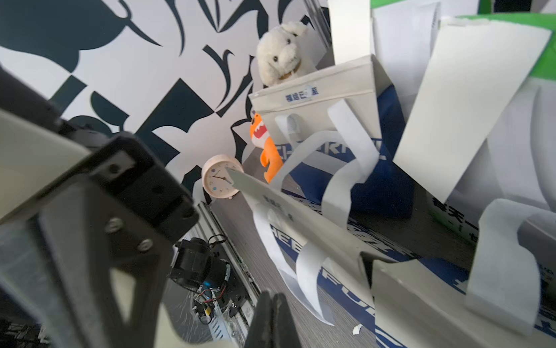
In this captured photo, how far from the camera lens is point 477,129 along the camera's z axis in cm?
17.4

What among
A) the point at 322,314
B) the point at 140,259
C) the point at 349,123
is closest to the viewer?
the point at 140,259

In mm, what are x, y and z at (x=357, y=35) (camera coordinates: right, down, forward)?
(123, -200, 346)

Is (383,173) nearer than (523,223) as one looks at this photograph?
No

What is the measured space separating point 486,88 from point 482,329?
5.90 inches

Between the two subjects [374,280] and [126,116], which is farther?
[126,116]

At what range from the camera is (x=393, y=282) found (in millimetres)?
128

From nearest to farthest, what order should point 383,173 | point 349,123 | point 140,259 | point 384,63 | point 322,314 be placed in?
point 140,259 → point 322,314 → point 349,123 → point 383,173 → point 384,63

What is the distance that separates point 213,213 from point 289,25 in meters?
0.573

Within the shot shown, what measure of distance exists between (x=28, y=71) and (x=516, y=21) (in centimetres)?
77.8

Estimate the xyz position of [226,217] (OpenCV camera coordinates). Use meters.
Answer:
(-0.160, 0.124, 0.691)

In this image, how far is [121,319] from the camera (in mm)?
87

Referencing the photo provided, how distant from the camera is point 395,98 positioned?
11.62 inches

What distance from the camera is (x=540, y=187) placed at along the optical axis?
15.5cm

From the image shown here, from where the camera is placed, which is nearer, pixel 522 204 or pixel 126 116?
pixel 522 204

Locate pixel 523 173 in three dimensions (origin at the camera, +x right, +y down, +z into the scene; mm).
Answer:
(177, 0, 160)

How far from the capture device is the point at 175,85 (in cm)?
64.4

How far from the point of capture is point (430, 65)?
198 mm

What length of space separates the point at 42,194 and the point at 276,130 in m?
0.297

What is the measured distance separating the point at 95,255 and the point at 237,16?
745 mm

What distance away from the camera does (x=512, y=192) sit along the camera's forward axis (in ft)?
0.563

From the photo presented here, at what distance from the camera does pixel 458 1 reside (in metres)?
0.250

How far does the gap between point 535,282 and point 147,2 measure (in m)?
0.769
